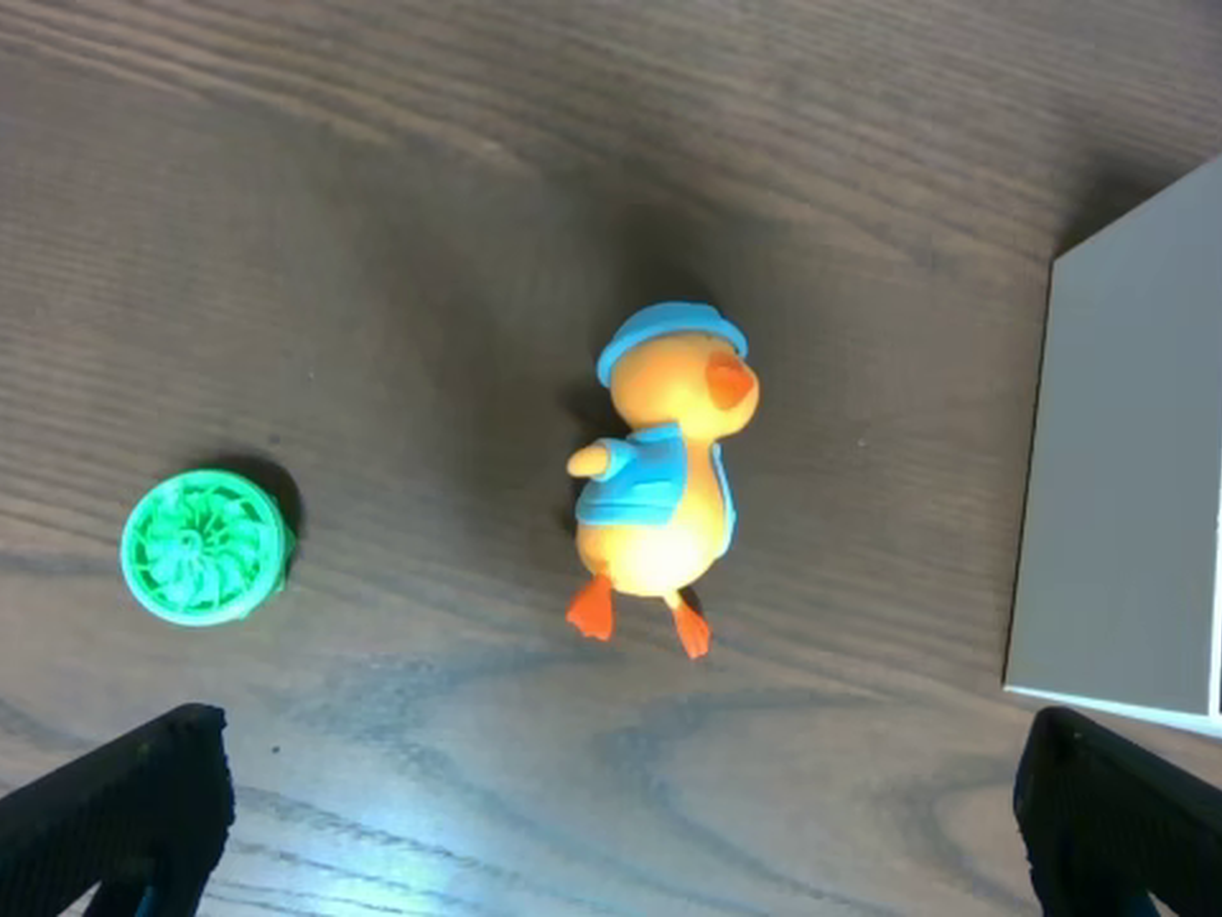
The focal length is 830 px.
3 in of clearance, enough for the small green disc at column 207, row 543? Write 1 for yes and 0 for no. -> 1
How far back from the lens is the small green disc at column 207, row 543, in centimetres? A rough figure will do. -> ~27 cm
